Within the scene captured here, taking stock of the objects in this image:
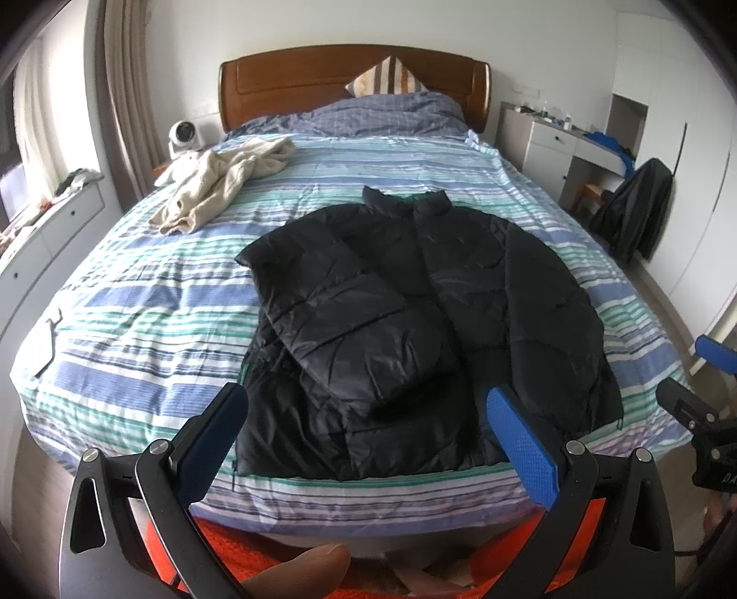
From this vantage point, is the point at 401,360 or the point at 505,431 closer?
the point at 505,431

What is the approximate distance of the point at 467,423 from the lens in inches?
9.72

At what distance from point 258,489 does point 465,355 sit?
0.27 meters

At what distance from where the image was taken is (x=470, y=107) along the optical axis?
1.46 meters

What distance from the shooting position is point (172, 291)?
0.41 m

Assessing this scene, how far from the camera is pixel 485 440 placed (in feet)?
0.79

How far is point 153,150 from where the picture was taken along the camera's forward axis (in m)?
1.39

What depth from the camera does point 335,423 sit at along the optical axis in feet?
0.79

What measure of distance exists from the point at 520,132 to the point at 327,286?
73.55 inches

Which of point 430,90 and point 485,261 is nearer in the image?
point 485,261

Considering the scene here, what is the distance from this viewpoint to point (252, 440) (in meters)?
0.21

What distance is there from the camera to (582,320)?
1.018 feet

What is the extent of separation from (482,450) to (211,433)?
248 mm

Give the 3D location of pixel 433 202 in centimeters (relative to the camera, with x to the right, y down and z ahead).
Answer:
(14.7, -23.9, 60.8)

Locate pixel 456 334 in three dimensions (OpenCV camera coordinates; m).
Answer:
(0.103, 0.032, 0.324)

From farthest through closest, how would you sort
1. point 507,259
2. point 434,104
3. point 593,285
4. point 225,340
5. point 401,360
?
point 434,104, point 593,285, point 507,259, point 225,340, point 401,360

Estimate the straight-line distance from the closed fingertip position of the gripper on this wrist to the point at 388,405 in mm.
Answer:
130

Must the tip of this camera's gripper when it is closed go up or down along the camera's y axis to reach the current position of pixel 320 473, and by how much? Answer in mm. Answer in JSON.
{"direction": "down", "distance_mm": 109}

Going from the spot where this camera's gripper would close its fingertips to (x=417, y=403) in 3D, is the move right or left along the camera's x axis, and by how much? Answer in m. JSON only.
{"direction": "right", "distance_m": 0.045}

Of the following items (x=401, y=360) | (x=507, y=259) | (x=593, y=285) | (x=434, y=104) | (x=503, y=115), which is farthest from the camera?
(x=503, y=115)

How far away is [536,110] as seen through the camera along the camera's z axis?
1525mm

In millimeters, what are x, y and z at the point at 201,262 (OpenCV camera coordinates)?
(-309, -82, 461)

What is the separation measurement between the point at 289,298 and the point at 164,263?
31.7 centimetres

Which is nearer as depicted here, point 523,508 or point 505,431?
point 505,431

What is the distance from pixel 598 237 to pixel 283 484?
7.090ft

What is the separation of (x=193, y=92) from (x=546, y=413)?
2.38 m

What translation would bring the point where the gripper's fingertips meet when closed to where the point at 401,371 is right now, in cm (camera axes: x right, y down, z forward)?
(2.9, 2.1, 11.3)
